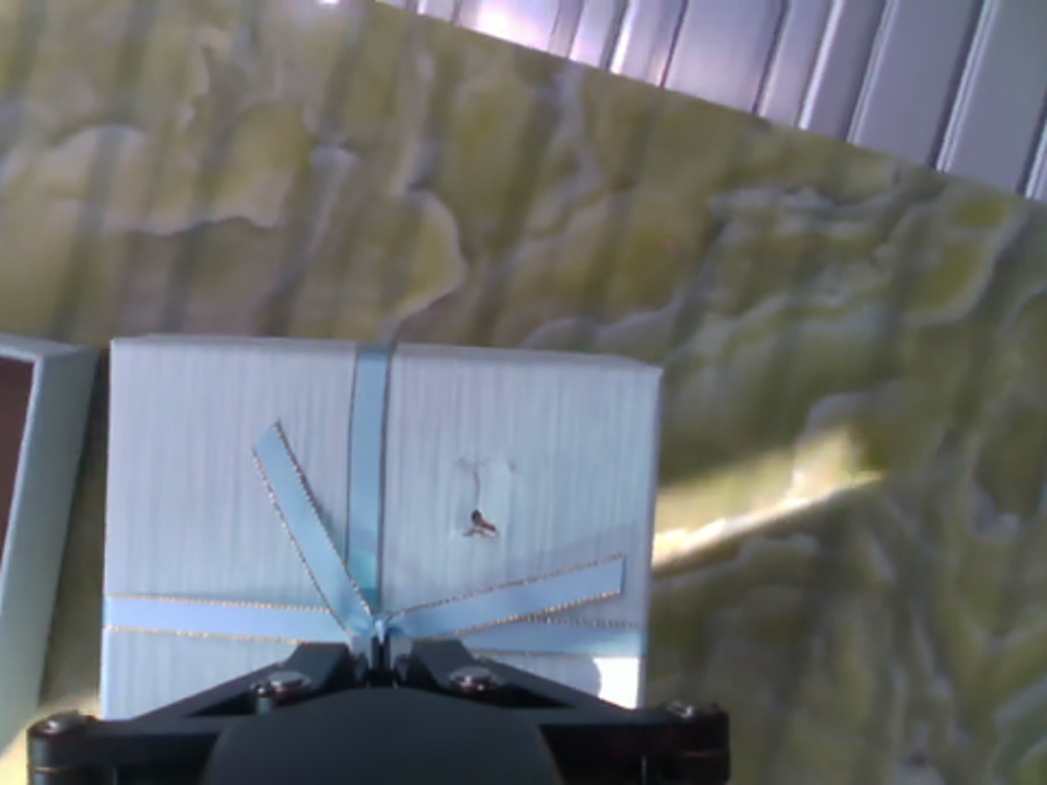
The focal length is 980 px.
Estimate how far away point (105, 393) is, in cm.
36.8
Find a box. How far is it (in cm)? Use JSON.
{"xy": [515, 432], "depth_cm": 17.7}
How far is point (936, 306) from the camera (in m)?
0.387
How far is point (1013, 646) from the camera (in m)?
0.400
